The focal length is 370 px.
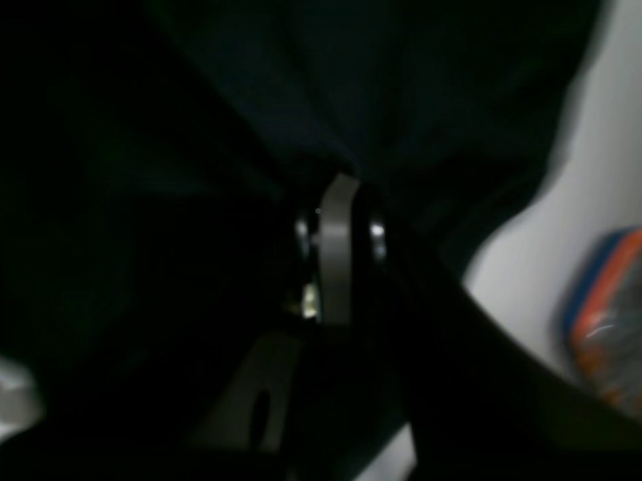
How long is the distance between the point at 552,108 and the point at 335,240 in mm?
219

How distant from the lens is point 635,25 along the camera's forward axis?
26.4 centimetres

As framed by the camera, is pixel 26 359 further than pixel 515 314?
No

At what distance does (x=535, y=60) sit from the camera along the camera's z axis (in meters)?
0.215

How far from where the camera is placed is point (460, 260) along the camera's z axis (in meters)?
0.210

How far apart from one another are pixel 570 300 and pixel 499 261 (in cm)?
9.8

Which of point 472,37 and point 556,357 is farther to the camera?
point 556,357

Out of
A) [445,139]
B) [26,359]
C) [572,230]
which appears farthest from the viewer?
[572,230]

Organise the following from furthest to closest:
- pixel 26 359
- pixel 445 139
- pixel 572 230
1. pixel 572 230
2. pixel 445 139
3. pixel 26 359

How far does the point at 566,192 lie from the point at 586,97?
0.070 m

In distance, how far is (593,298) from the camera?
0.263 metres

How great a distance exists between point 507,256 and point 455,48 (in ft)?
0.438

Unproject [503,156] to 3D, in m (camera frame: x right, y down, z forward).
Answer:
(0.110, -0.050, 0.212)

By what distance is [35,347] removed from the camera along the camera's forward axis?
4.75 inches

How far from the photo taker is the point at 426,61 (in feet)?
0.588

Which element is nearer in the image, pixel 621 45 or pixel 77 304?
pixel 77 304

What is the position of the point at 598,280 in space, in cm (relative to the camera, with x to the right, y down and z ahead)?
(21.5, 3.1, 26.8)

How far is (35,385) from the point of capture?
12.1 centimetres

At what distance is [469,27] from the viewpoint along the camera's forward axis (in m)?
0.191

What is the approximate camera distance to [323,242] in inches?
3.72

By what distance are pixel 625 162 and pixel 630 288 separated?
0.348 ft

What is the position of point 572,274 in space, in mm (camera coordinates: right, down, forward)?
(200, 27, 276)

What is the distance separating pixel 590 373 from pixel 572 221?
0.399ft
